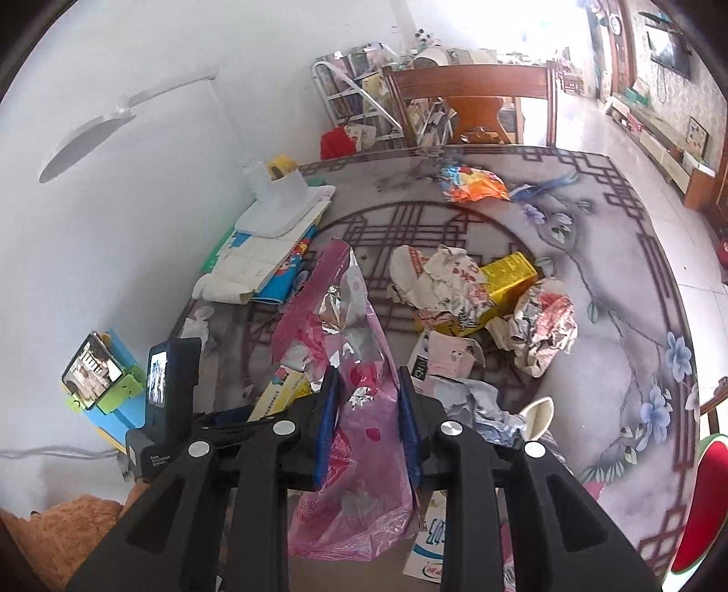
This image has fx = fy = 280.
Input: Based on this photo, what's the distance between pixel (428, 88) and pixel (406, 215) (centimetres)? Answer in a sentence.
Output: The 3D distance between pixel (428, 88) and pixel (406, 215) comes to 36.9 centimetres.
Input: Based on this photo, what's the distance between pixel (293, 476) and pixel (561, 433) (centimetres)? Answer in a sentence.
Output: The 3D distance between pixel (293, 476) and pixel (561, 433) comes to 25.7 centimetres.
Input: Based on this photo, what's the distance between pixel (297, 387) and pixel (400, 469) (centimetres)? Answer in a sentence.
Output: The 3D distance between pixel (297, 387) and pixel (400, 469) comes to 22.4 centimetres.
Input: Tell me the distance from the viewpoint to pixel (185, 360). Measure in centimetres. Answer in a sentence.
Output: Pixel (185, 360) sits 18.2 centimetres from the camera.
